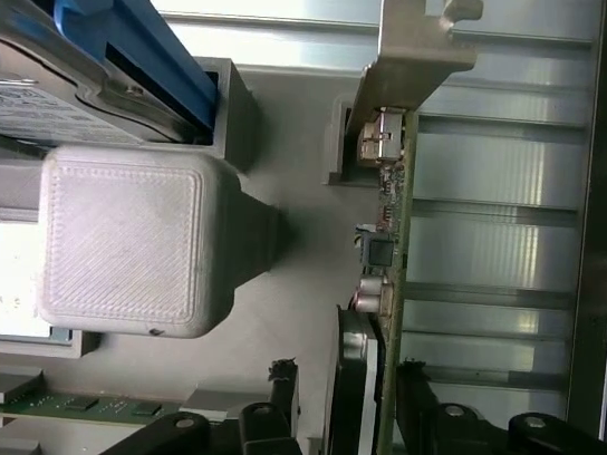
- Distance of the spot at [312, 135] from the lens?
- 205 mm
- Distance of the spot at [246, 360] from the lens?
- 206 mm
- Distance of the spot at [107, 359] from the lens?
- 208 mm
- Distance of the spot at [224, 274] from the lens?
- 72 mm
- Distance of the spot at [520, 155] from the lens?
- 202 mm
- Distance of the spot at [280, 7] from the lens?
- 211 mm
